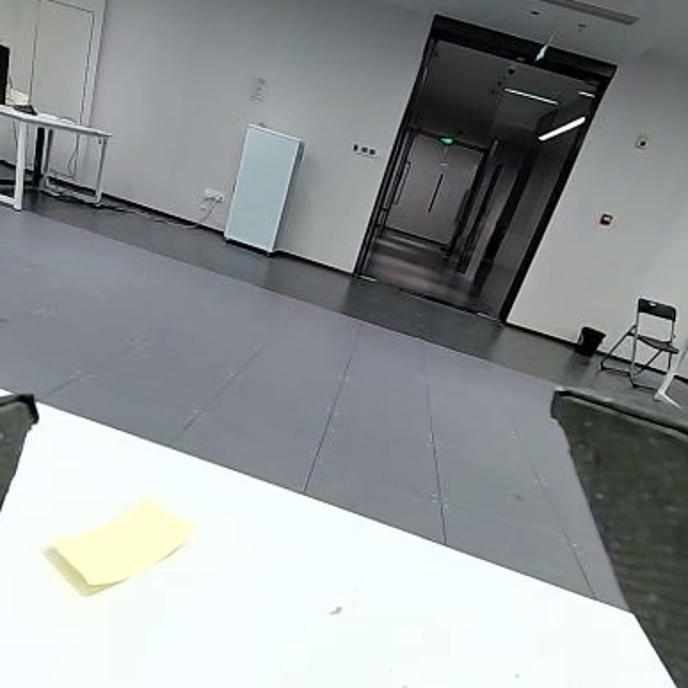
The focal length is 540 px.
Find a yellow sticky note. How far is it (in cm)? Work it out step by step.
Pixel: (112, 552)
Edge pixels: (74, 568), (180, 518)
Size in pixels = √((180 - 74)² + (568 - 518)²) = 117 px
Real size ≈ 8.5 cm
Distance = focal length × real size / size in pixels = 540 × 8.5 / 117 = 39.2 cm
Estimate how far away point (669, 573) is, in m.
0.068
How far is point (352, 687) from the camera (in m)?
0.330
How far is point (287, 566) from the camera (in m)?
0.411
